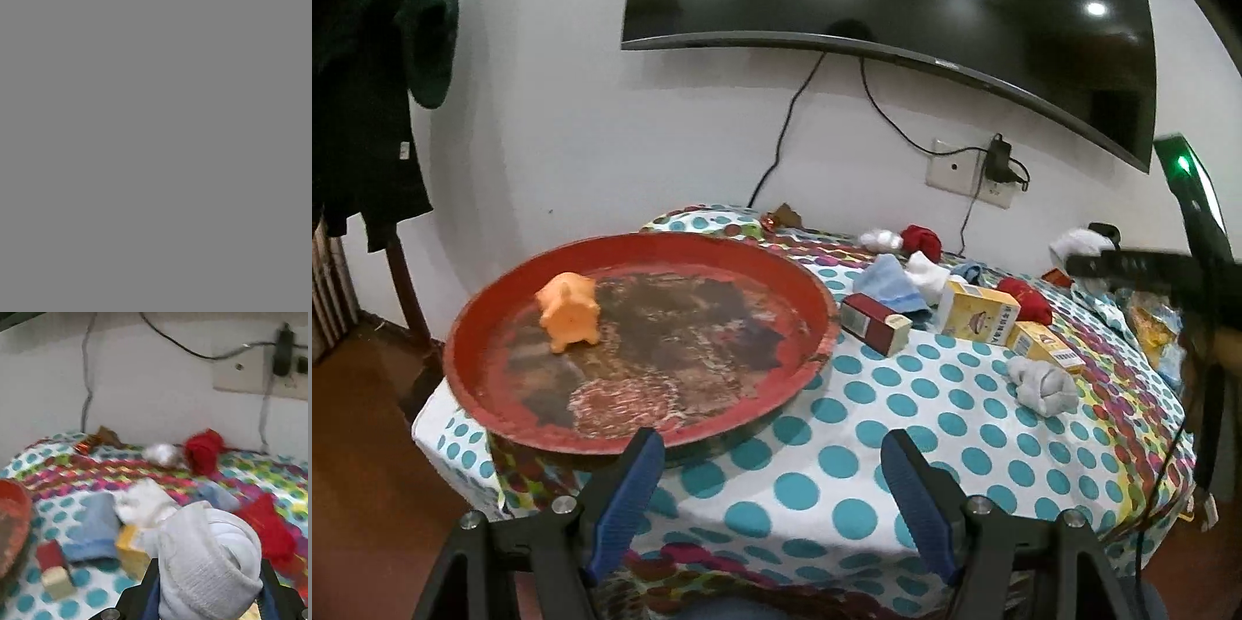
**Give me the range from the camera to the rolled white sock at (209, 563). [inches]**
3.3 inches.

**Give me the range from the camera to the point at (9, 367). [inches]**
22.5 inches.

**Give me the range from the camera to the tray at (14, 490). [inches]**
15.6 inches.

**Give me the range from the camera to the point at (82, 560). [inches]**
11.2 inches.

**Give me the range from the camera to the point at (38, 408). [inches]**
23.7 inches.

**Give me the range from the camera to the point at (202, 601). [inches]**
3.2 inches.

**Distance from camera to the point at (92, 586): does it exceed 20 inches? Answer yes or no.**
No.

